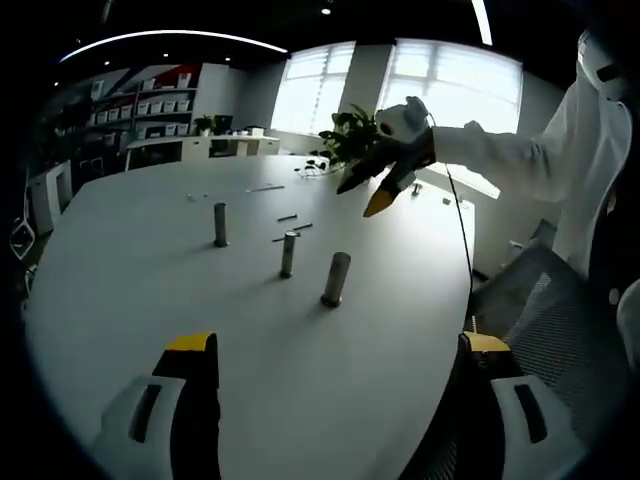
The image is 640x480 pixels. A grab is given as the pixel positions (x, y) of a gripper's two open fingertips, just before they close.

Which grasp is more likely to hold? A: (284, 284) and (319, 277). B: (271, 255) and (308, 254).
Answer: B

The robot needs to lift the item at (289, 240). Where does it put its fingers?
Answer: [[281, 243], [296, 268]]

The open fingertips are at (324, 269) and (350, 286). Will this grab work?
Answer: Yes

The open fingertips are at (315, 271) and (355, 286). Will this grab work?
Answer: Yes

